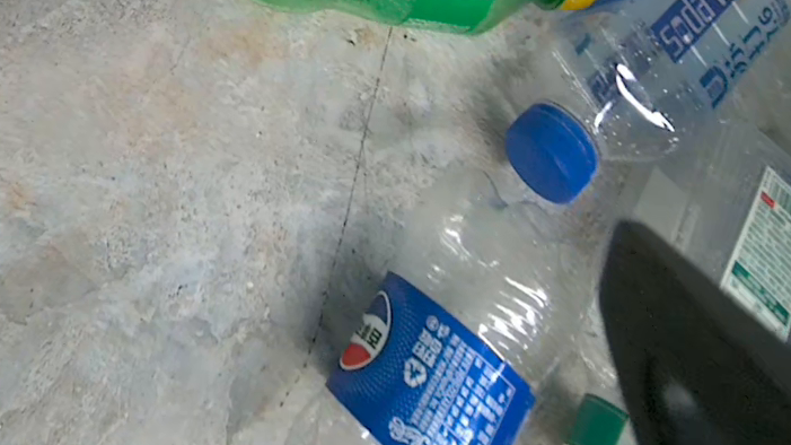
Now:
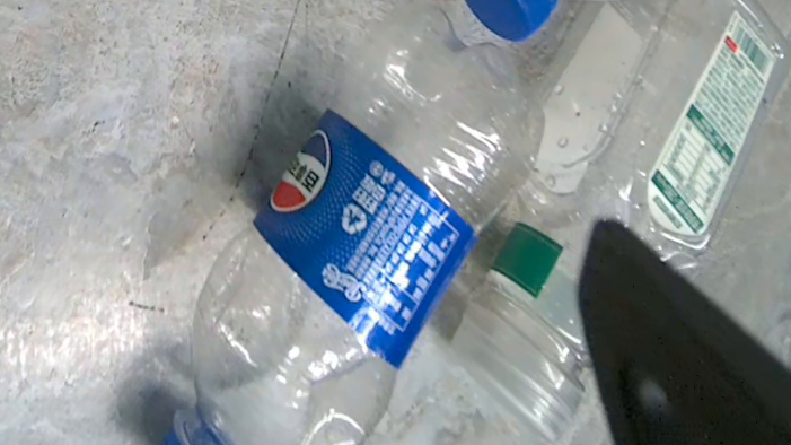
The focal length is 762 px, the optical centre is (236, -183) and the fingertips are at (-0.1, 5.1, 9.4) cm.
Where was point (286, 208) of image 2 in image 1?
[353, 366]
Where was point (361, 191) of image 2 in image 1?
[420, 345]
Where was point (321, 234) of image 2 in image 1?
[385, 388]
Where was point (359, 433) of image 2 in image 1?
out of view
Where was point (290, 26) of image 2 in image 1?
[351, 194]
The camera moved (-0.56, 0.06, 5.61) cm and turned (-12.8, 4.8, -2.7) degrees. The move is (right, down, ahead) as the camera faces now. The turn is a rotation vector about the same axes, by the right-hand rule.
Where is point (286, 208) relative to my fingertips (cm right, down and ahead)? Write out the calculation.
In image 1: (353, 366)
Lens distortion: small, but non-square pixels can throw off triangulation
Depth ≈ 23.2 cm
Right of the camera ≈ 1.5 cm
Down from the camera ≈ 11.1 cm
Offset = (right, down, depth) - fingertips = (1.5, 11.1, 23.2) - (-0.1, 5.1, 9.4) = (1.6, 6.0, 13.8) cm
Would closing now pinch that exact spot? no
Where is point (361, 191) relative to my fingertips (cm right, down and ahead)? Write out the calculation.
In image 1: (420, 345)
Lens distortion: small, but non-square pixels can throw off triangulation
Depth ≈ 22.3 cm
Right of the camera ≈ 3.7 cm
Down from the camera ≈ 10.2 cm
Offset = (right, down, depth) - fingertips = (3.7, 10.2, 22.3) - (-0.1, 5.1, 9.4) = (3.8, 5.1, 12.9) cm
Would closing now pinch that exact spot? no
